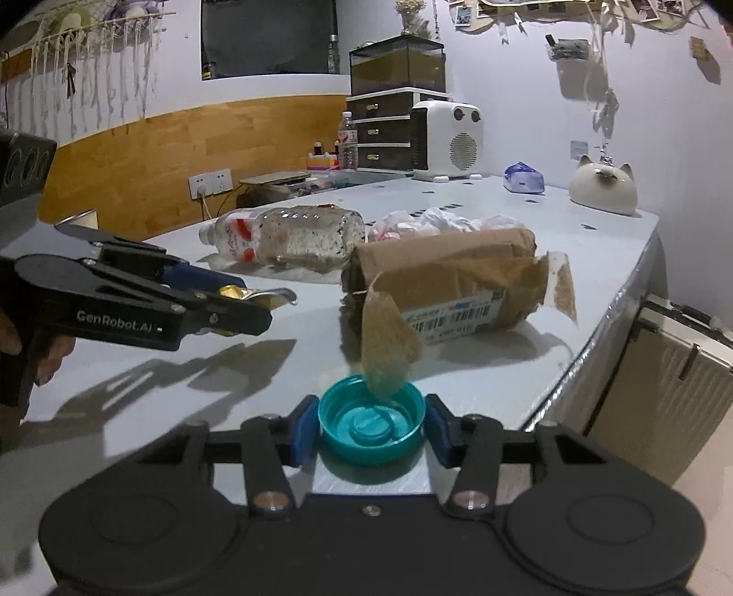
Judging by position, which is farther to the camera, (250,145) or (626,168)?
(250,145)

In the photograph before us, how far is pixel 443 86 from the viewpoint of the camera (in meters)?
0.971

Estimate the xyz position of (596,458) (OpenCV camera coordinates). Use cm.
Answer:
(5.4, 3.4, 6.6)

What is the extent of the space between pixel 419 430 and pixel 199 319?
0.369 ft

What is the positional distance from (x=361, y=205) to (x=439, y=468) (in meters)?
0.570

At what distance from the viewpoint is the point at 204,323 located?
0.151 m

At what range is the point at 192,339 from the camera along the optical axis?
243 mm

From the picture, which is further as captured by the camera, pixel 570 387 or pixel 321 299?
pixel 321 299

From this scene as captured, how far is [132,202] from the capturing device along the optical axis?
0.937 m

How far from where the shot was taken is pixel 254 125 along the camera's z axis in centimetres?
112.5

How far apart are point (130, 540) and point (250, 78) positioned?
4.789 feet

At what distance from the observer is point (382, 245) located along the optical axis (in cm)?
19.1

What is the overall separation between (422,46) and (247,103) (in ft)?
2.257

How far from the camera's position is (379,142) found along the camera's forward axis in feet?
3.417

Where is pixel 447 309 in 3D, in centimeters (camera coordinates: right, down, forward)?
(4.3, -0.5, 20.1)

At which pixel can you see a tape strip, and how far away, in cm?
(385, 348), 15.0 cm

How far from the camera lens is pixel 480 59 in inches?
33.17

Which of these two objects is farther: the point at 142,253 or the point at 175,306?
the point at 142,253
